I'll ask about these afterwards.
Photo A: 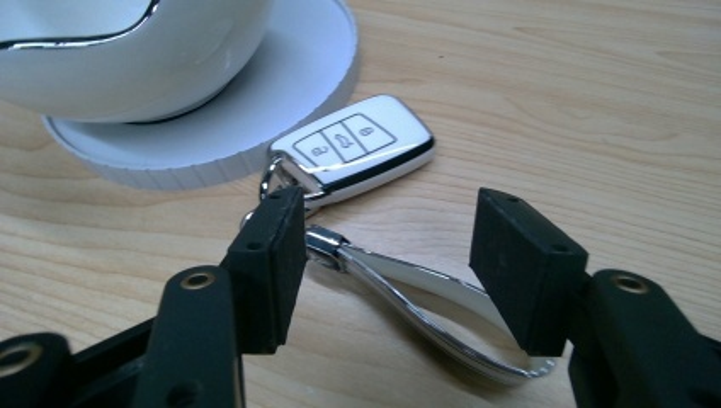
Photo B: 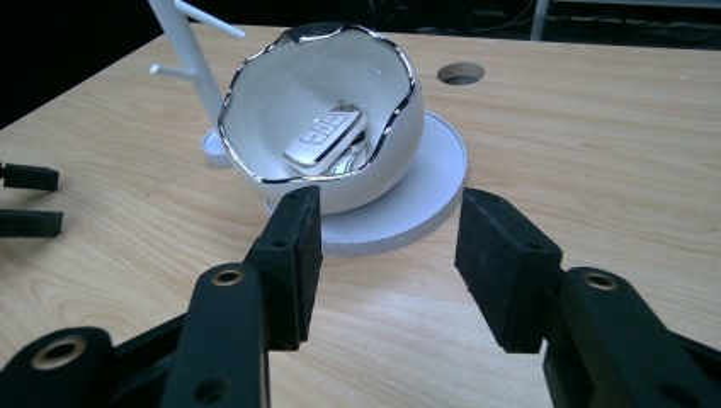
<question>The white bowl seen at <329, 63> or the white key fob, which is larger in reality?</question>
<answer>The white bowl.</answer>
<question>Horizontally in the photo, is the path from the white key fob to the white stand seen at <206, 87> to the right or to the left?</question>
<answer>Left.</answer>
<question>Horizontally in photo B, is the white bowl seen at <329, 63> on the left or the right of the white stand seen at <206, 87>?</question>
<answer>Right.</answer>
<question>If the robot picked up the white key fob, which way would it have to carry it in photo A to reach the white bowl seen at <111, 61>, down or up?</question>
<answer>Up.</answer>
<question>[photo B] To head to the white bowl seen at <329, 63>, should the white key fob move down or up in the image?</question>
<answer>Up.</answer>
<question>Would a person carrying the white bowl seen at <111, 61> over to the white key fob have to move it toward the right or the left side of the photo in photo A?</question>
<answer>Right.</answer>
